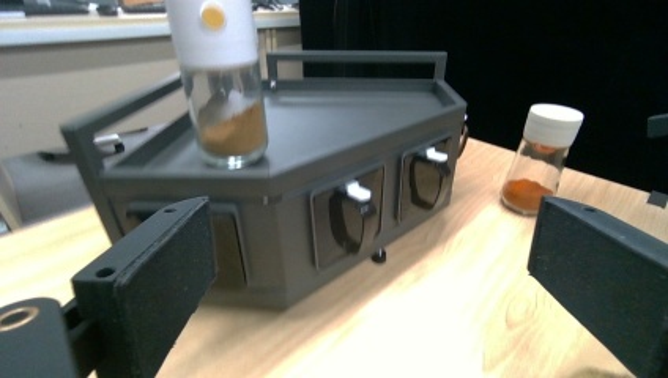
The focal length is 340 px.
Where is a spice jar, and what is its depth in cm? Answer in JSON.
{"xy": [553, 123], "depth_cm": 35.7}
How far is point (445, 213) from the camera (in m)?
0.428
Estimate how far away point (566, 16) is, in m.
0.708
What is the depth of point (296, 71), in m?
1.770
